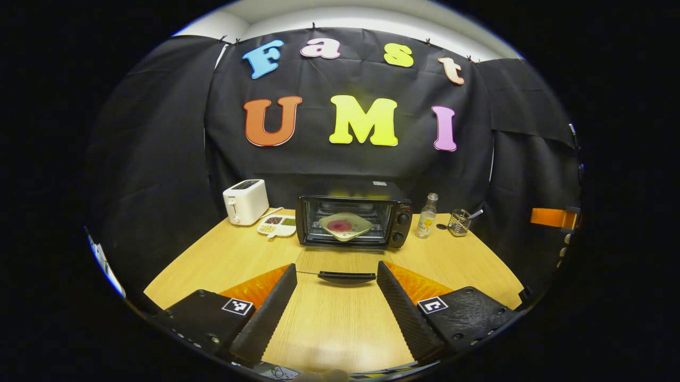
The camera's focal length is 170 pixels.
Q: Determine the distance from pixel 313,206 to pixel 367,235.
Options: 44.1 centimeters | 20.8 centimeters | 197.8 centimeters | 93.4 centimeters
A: 20.8 centimeters
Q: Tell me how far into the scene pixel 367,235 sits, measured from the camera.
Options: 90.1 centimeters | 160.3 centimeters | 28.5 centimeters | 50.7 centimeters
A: 50.7 centimeters
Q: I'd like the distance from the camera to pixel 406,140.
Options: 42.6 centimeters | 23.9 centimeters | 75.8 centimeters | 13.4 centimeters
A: 75.8 centimeters
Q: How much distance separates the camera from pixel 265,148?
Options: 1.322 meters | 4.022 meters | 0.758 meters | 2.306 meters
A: 0.758 meters
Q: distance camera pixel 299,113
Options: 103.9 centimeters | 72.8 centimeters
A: 72.8 centimeters
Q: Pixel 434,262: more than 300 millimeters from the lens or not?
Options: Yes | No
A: Yes
